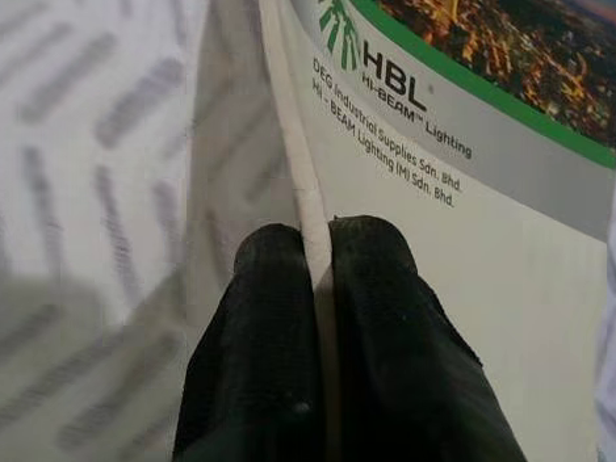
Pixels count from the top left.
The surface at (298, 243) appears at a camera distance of 8.3 cm.
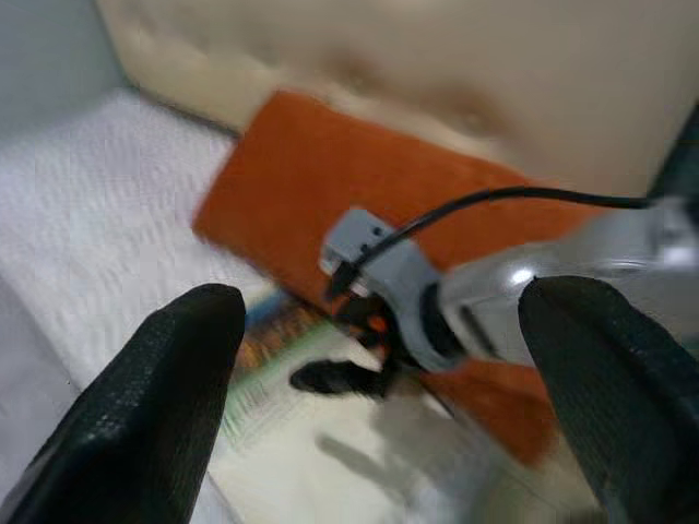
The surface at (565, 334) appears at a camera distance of 8.3 cm.
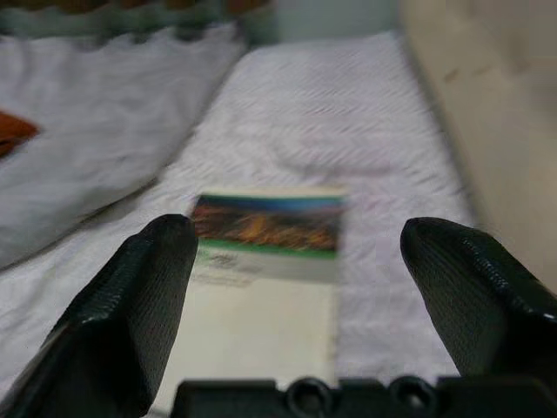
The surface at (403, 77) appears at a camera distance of 73.2 cm.
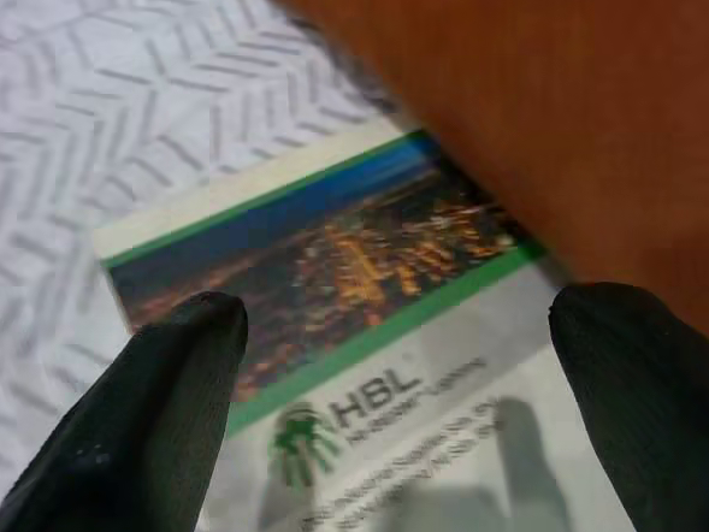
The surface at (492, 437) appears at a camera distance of 17.8 cm.
